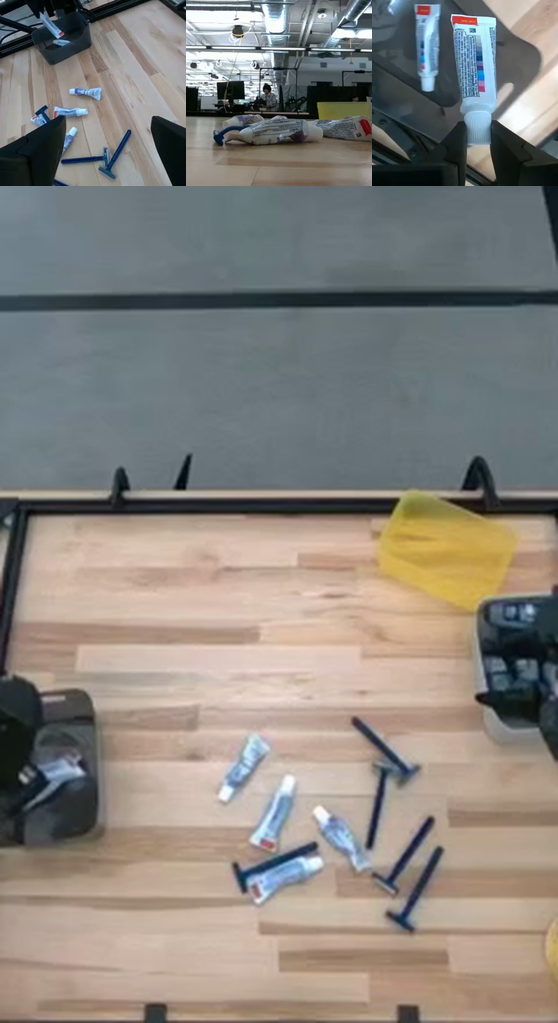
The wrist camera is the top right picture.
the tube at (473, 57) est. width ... 27 mm.
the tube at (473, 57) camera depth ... 127 mm.
